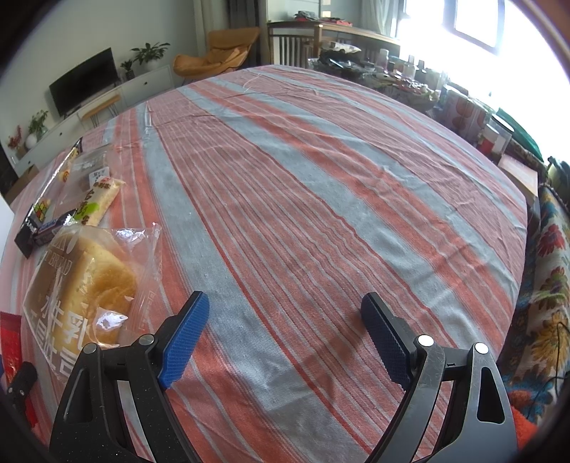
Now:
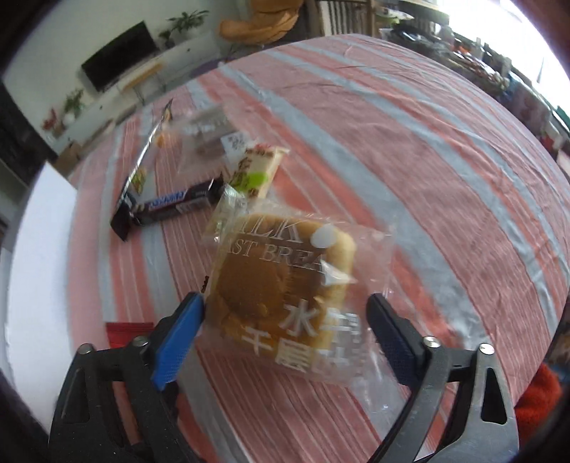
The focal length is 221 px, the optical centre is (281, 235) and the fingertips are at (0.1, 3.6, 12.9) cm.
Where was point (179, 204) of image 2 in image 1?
[53, 229]
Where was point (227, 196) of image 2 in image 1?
[65, 222]
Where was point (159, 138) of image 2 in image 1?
[64, 173]
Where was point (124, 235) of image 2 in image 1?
[28, 254]
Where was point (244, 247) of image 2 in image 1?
[48, 255]
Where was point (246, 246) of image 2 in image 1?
[49, 252]
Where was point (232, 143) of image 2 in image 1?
[95, 178]
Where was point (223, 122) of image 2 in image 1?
[99, 159]
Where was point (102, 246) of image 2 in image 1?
[17, 263]
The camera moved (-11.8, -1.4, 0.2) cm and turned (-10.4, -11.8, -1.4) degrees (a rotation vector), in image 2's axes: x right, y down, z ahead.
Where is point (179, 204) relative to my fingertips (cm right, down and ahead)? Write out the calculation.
Match in image 1: (53, 229)
Lens distortion: too large to triangulate
Depth ≈ 17.3 cm
Right of the camera ≈ -8.7 cm
Down from the camera ≈ -2.6 cm
From the fingertips = (right, down, depth) - fingertips = (-8.7, -2.6, 17.3) - (0.1, 3.6, 12.9) = (-8.8, -6.2, 4.4) cm
Between the fingers? no
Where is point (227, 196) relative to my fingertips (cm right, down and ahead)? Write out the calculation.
Match in image 1: (65, 222)
Lens distortion: too large to triangulate
Depth ≈ 15.6 cm
Right of the camera ≈ -3.9 cm
Down from the camera ≈ -2.9 cm
From the fingertips = (right, down, depth) - fingertips = (-3.9, -2.9, 15.6) - (0.1, 3.6, 12.9) = (-4.0, -6.5, 2.7) cm
Between the fingers? no
